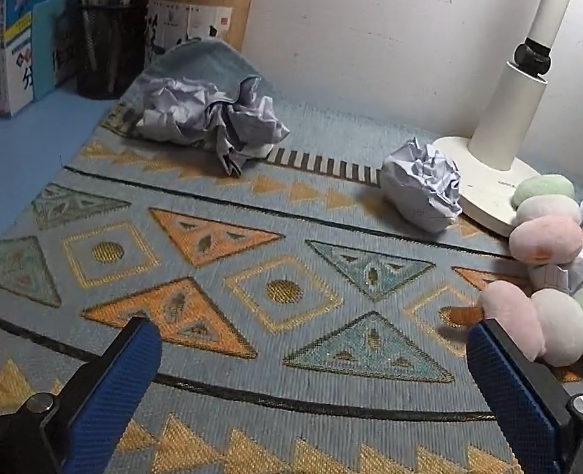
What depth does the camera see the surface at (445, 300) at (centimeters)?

Roughly 22.1 centimeters.

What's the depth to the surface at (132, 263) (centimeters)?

Approximately 19.9 centimeters.

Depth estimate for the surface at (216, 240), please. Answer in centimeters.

About 22.5 centimeters.

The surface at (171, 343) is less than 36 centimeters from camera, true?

yes

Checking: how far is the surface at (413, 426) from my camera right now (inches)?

About 6.2 inches from the camera.

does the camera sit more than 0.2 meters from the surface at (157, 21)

yes

